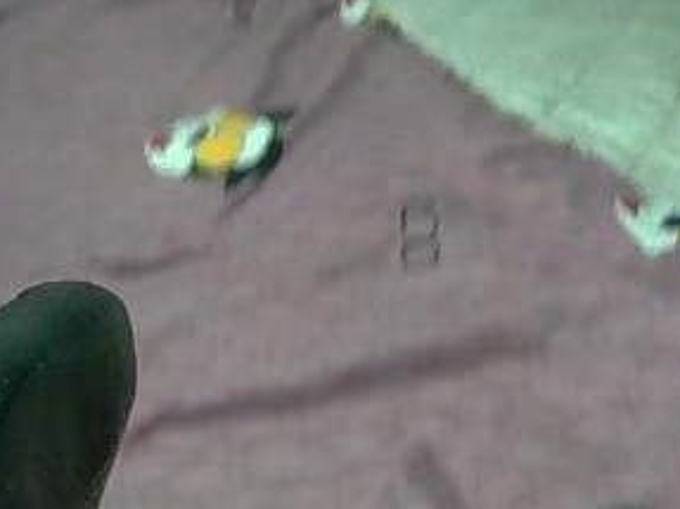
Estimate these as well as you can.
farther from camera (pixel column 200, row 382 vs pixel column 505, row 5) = pixel column 505, row 5
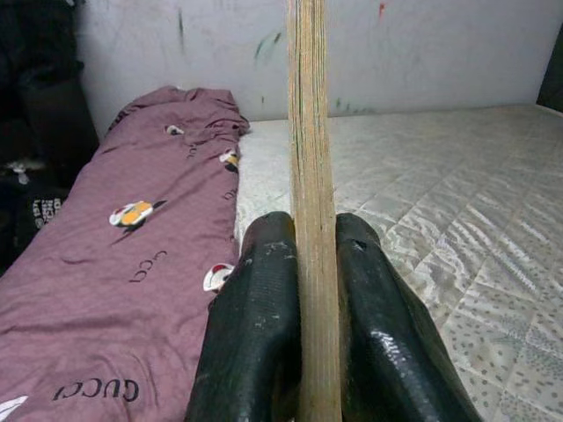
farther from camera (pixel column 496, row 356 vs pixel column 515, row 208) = pixel column 515, row 208
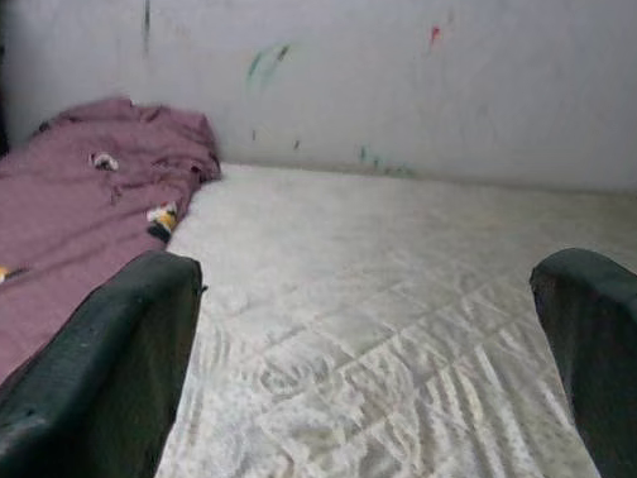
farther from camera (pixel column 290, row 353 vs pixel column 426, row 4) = pixel column 426, row 4
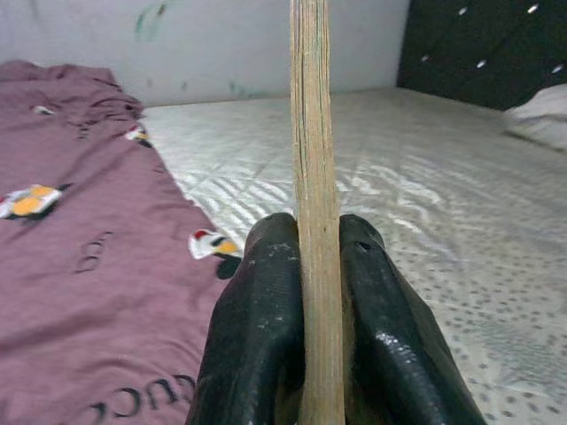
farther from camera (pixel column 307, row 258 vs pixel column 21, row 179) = pixel column 21, row 179
